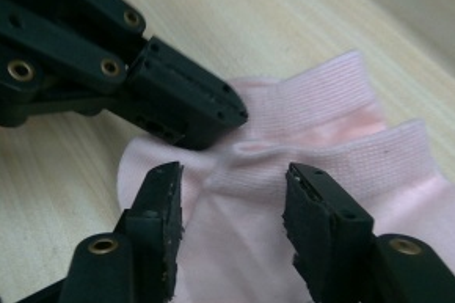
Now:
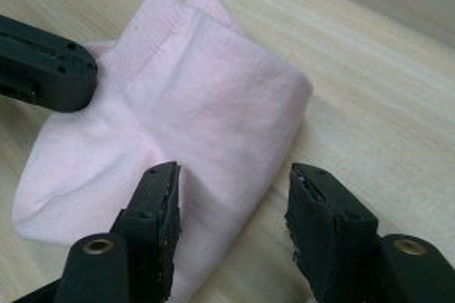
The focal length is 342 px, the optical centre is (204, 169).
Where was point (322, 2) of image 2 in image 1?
out of view
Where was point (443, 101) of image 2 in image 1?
out of view
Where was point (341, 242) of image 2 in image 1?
on the gripper
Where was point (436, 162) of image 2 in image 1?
out of view
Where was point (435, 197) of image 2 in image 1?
out of view
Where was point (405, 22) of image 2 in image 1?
out of view
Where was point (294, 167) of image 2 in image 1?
on the gripper
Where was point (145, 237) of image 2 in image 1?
on the gripper
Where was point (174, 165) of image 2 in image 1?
on the gripper
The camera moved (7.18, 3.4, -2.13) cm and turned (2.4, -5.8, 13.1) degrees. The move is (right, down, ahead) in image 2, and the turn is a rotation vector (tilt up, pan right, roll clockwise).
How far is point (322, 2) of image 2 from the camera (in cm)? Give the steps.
Match in image 1: out of view, so can't triangulate
Estimated depth ≈ 14.3 cm
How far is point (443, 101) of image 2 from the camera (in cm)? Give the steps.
Match in image 1: out of view, so can't triangulate
Estimated depth ≈ 11.6 cm
